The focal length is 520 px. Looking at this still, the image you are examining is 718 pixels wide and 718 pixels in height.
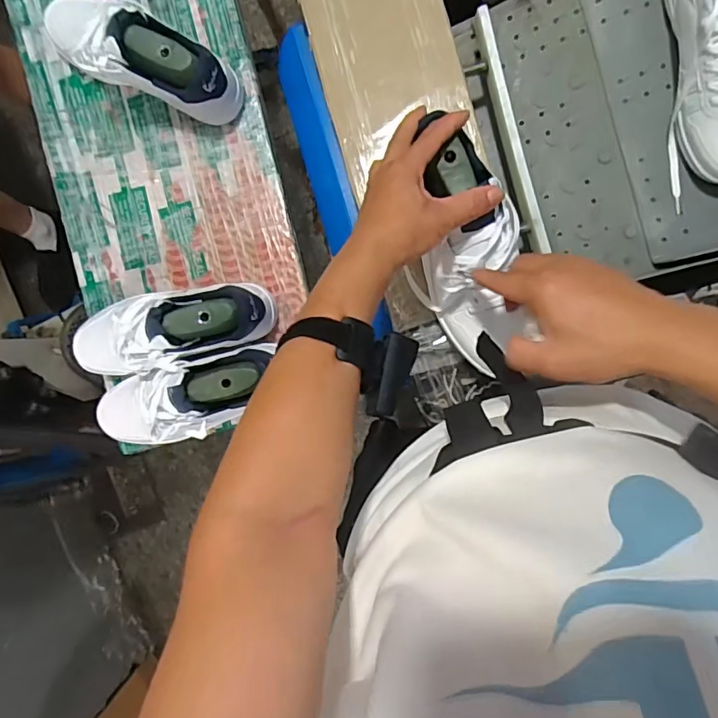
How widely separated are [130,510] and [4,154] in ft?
3.558

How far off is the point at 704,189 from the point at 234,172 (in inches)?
23.47

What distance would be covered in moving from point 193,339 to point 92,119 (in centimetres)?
35.9

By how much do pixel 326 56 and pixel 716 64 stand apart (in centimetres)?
42.2

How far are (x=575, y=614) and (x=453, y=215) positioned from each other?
32.0cm

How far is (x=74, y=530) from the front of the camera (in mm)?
1370

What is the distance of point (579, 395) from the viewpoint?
45.9cm

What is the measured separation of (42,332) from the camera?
4.062 feet

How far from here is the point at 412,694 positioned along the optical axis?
239mm

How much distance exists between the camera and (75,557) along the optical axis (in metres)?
1.369

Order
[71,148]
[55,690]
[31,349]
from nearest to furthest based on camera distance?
1. [71,148]
2. [31,349]
3. [55,690]

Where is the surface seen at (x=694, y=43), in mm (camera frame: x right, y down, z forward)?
(359, -337, 547)

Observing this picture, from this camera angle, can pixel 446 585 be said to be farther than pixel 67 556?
No

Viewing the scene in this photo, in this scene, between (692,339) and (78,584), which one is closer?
(692,339)

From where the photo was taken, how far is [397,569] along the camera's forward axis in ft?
1.179

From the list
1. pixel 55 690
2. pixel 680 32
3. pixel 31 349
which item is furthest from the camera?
pixel 55 690

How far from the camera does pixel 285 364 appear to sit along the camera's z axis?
37.0 centimetres

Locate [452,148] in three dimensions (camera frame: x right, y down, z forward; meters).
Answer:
(0.089, -0.200, 0.490)

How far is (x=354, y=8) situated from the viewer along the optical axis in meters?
0.602

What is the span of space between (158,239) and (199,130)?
0.159 metres

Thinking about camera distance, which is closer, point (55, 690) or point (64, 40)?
point (64, 40)

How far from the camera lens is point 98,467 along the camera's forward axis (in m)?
1.438

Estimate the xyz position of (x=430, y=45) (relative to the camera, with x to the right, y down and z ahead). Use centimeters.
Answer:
(8.3, -36.3, 59.5)
